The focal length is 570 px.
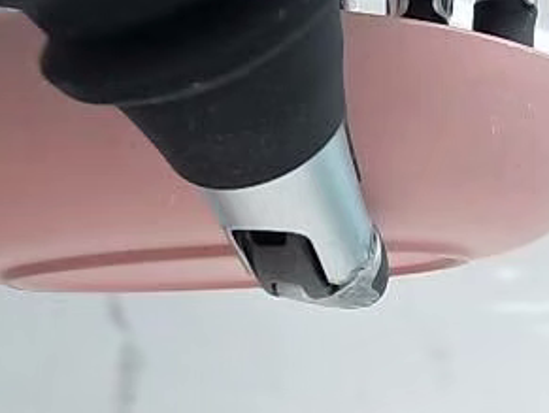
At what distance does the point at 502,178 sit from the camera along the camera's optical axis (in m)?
0.114

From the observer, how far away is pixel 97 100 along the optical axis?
61 millimetres

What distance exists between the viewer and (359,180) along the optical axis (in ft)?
0.319

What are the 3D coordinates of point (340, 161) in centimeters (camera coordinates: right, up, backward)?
(1.0, 0.7, -8.5)

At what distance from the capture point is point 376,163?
0.338 ft

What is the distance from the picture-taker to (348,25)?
9.6cm

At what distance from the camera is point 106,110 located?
9.0cm

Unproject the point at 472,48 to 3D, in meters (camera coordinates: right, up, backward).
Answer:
(0.037, 0.029, -0.102)

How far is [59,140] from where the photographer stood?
108 millimetres

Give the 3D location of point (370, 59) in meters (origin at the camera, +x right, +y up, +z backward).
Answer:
(0.017, 0.026, -0.098)

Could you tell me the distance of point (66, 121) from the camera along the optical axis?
0.105 meters

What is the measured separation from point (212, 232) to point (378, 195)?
0.036 m

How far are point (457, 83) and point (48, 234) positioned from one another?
8.4 centimetres

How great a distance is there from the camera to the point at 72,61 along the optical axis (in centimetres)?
5.7

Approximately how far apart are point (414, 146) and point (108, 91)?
0.063 metres
